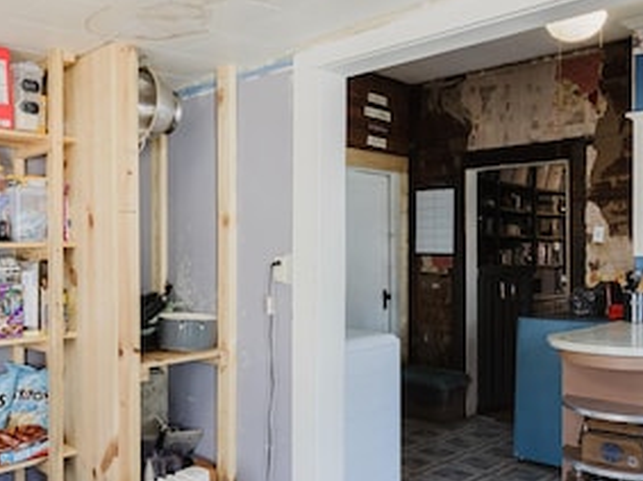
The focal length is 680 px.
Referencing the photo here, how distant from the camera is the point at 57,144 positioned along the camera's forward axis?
101 inches

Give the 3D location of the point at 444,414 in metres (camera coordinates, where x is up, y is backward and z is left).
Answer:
(-1.34, -5.19, -0.94)

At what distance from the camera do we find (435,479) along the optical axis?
13.3 feet

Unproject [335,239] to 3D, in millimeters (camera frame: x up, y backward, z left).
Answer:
(3, -2626, -52)

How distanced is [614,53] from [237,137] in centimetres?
297

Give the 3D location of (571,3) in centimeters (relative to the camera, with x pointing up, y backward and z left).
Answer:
(64, -187, -68)

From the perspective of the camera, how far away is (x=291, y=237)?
2.62m

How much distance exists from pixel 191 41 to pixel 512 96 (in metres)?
3.24

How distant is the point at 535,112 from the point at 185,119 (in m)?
2.90

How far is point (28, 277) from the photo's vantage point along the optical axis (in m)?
2.56

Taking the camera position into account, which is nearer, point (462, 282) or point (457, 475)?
point (457, 475)

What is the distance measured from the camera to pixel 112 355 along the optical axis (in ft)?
7.96

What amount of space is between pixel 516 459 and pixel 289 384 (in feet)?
7.80

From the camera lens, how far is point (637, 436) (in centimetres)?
311

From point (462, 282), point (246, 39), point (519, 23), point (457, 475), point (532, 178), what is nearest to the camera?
point (519, 23)

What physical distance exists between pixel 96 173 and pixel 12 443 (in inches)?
41.4

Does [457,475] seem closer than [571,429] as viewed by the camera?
No

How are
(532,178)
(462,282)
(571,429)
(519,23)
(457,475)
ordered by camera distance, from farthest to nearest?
(532,178) > (462,282) > (457,475) > (571,429) > (519,23)

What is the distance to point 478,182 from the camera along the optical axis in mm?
5553

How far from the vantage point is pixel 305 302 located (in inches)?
102

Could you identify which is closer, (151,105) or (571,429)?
(151,105)

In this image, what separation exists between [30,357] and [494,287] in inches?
148

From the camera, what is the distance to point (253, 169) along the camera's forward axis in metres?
2.77
